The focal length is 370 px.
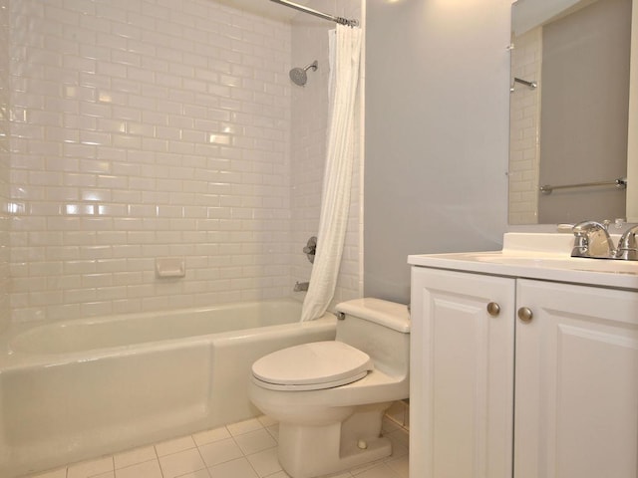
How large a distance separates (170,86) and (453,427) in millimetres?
2401

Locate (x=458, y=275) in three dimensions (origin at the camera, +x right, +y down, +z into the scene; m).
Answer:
(0.38, 0.10, 1.00)

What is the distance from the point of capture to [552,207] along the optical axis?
4.17 feet

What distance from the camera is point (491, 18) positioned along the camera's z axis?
1419 millimetres

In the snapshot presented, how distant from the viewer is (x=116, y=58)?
2.19m

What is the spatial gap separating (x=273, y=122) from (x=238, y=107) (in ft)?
0.90

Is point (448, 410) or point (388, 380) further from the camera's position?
point (388, 380)

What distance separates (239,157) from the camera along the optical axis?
8.52 ft

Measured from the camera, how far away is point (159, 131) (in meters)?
2.33

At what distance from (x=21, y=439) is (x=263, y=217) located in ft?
5.74

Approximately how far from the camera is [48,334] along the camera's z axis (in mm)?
1945

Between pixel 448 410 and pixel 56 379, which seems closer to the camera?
pixel 448 410

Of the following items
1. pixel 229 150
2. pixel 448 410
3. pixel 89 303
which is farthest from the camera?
pixel 229 150

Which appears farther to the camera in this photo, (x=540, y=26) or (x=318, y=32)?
(x=318, y=32)

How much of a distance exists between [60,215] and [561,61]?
2.49 metres

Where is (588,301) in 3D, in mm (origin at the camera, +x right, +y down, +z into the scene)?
(538, 124, 734)

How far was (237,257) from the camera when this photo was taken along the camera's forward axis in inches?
103

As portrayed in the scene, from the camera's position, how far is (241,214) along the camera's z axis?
2.62 meters

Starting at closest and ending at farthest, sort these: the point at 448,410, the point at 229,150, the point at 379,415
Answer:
the point at 448,410
the point at 379,415
the point at 229,150

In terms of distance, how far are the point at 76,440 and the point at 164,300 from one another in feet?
3.09

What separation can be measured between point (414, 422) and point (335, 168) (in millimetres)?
1303

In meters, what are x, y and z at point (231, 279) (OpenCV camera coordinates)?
(-0.61, 0.28, 2.59)

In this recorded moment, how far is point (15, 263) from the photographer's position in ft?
6.53
